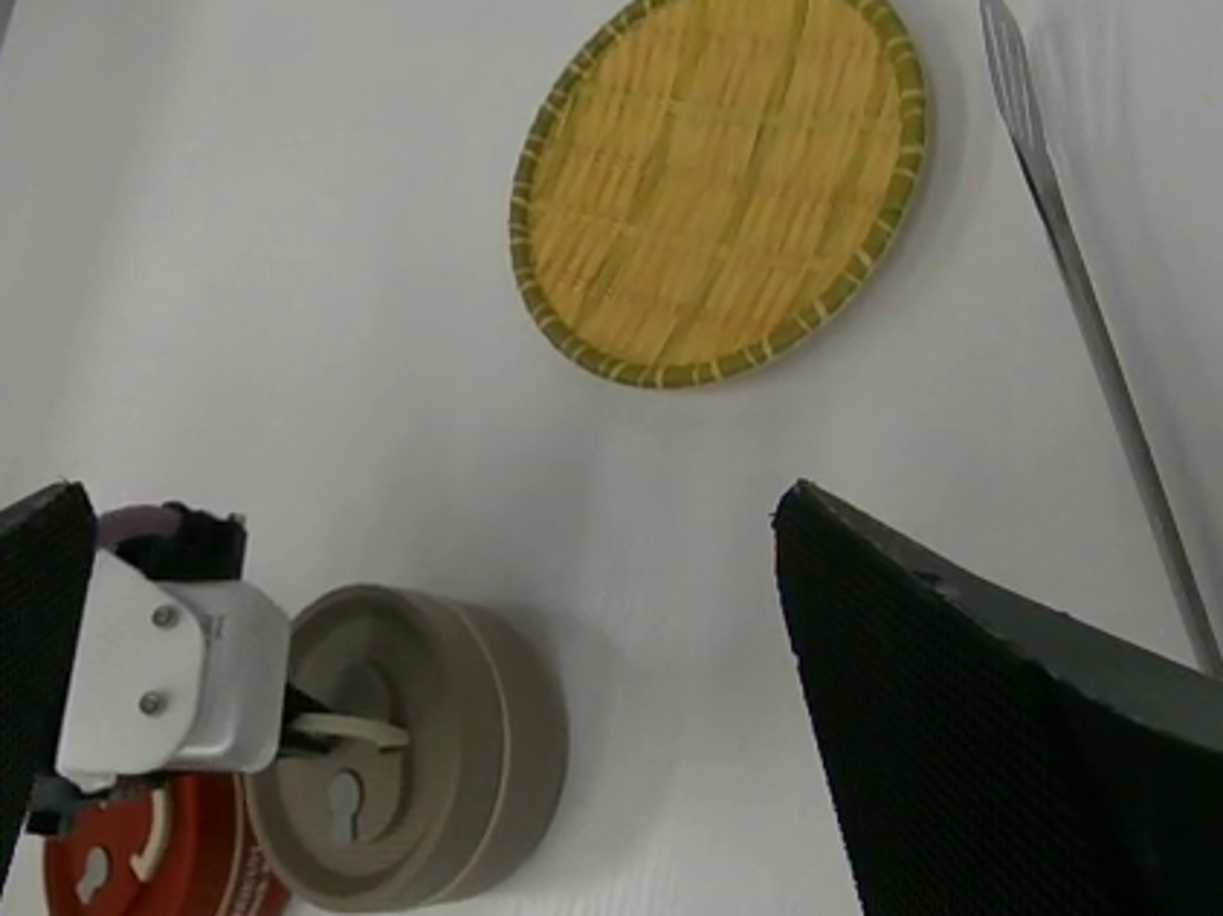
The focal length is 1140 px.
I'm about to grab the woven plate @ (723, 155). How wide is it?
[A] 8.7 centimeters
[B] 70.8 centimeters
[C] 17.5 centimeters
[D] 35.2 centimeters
[C] 17.5 centimeters
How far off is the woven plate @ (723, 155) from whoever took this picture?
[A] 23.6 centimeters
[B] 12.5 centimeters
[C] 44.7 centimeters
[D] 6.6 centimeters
[C] 44.7 centimeters
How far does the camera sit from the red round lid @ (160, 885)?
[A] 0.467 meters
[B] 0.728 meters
[A] 0.467 meters
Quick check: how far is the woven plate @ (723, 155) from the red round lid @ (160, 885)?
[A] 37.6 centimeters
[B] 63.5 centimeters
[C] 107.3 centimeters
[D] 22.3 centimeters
[A] 37.6 centimeters
